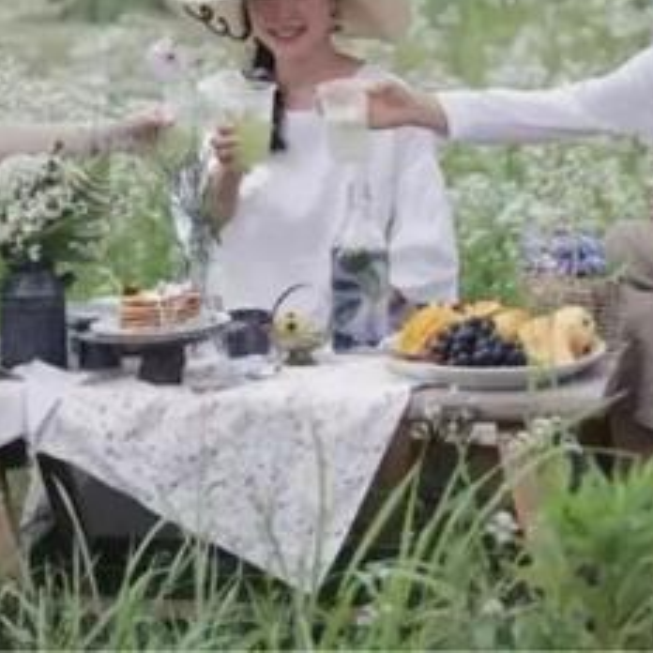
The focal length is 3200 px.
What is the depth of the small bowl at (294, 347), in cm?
532.0
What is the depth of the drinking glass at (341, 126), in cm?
552.3
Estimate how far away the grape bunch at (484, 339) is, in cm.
511.7
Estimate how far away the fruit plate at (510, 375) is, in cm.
507.0
